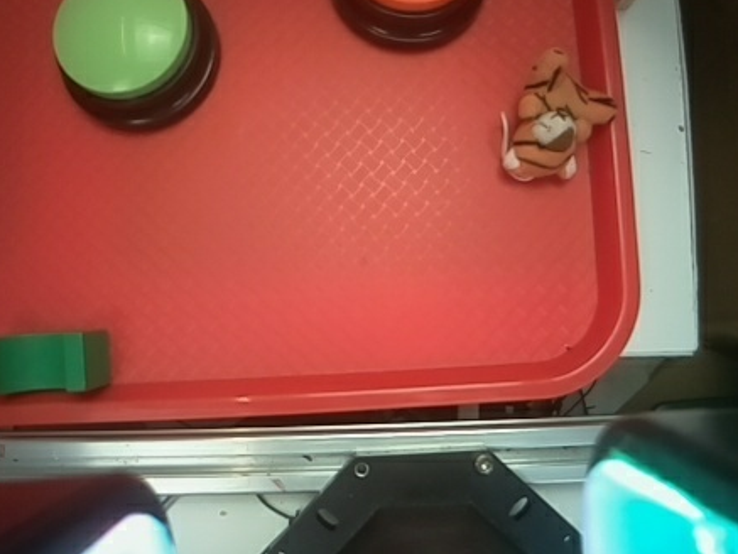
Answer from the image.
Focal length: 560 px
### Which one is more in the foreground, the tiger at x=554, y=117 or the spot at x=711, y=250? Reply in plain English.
Of the spot at x=711, y=250 and the tiger at x=554, y=117, the one nearer the lens is the tiger at x=554, y=117.

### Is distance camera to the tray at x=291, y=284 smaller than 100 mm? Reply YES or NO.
NO

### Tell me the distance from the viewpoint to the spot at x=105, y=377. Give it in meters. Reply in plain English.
From the lens, the spot at x=105, y=377 is about 0.296 m away.

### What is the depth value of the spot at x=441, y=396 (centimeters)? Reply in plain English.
The estimated depth of the spot at x=441, y=396 from the camera is 29.3 cm.

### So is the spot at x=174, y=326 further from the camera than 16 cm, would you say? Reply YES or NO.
YES

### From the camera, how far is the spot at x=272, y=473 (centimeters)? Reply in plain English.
From where the picture was taken, the spot at x=272, y=473 is about 29.6 cm away.

